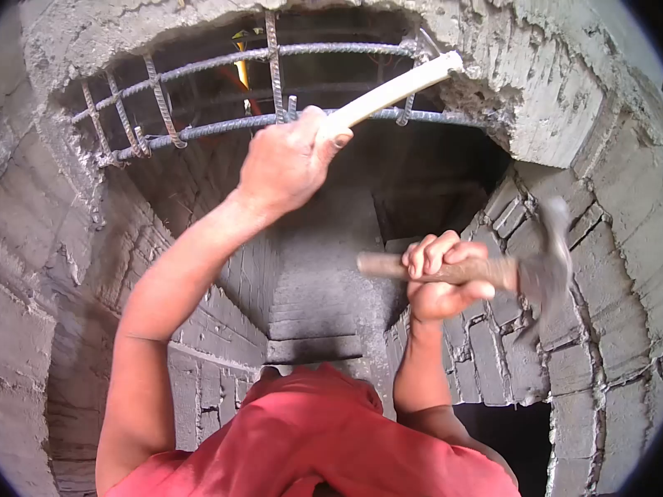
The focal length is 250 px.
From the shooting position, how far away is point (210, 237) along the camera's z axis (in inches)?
9.90

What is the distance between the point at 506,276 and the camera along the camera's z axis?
188mm

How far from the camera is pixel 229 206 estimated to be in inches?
10.09

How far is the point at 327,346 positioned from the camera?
169.7cm

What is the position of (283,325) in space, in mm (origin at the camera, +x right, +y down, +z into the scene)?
(-384, 630, 1972)

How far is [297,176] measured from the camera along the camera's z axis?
241mm

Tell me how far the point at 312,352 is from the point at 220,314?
921mm

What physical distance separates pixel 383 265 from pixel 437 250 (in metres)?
0.11

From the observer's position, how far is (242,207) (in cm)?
25.2

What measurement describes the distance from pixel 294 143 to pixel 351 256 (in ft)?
9.35

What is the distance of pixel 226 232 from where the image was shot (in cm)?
25.1

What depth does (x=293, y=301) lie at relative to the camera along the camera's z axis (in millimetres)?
2417

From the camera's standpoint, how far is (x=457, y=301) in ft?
0.76

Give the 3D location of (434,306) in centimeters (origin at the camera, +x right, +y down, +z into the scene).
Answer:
(11.2, 6.3, 25.4)

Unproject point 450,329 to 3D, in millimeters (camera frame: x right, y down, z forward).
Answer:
(635, 428, 1192)
